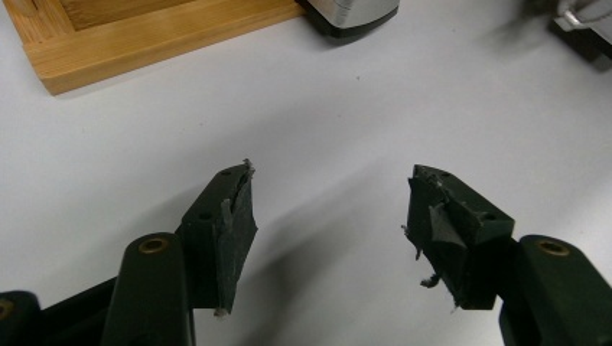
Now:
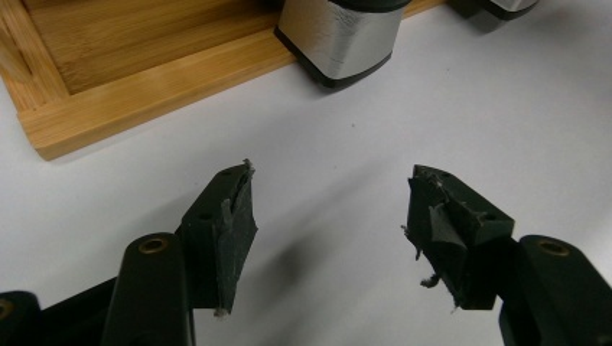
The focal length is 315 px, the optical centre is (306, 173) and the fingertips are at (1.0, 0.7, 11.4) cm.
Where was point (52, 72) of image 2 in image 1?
[58, 9]
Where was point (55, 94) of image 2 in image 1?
[61, 29]
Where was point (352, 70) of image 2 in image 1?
[359, 19]
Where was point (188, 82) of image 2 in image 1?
[194, 26]
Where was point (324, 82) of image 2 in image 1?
[330, 33]
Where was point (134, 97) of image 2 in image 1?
[141, 36]
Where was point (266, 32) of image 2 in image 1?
out of view
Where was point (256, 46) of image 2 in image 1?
out of view
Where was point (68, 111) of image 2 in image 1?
[74, 46]
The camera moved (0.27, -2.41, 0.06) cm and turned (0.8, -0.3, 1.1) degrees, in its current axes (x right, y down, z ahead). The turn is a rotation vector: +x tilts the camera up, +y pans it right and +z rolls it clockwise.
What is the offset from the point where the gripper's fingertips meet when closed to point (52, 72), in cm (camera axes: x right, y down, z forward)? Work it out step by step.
Match in image 1: (58, 9)
Lens distortion: small
With the camera's turn undone = (58, 9) rotated by (-0.8, 0.3, -1.1) degrees = (59, 20)
Parallax in y = 20 − 72 = -52 px
Pixels from centre = 20 − 173 = -153 px
Depth = (focal length × move down − pixels from centre × move ahead) / parallax = (315 × (-2.41) − (-153) × 0.06) / (-52) = (-759.15 − (-9.18)) / (-52) = -749.97 / (-52) = 14.4 cm
Right of the camera ≈ -11.8 cm
Down from the camera ≈ -4.7 cm
Offset = (right, down, depth) − fingertips = (-11.8, -4.7, 14.4) − (1.0, 0.7, 11.4) = (-12.8, -5.4, 3.0) cm
Between the fingers? no
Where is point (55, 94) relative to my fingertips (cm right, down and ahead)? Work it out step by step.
Match in image 1: (61, 29)
Lens distortion: small
With the camera's turn undone = (61, 29) rotated by (-0.8, 0.3, -1.1) degrees = (62, 40)
Parallax in y = 40 − 94 = -54 px
Pixels from centre = 40 − 173 = -133 px
Depth = (focal length × move down − pixels from centre × move ahead) / parallax = (315 × (-2.41) − (-133) × 0.06) / (-54) = (-759.15 − (-7.98)) / (-54) = -751.17 / (-54) = 13.9 cm
Right of the camera = (x − centre x) × depth / focal length = (55 − 306) × 13.9 / 315 = -11.1 cm
Down from the camera = (y − centre y) × depth / focal length = (94 − 173) × 13.9 / 315 = -3.5 cm
Offset = (right, down, depth) − fingertips = (-11.1, -3.5, 13.9) − (1.0, 0.7, 11.4) = (-12.1, -4.2, 2.5) cm
Between the fingers? no
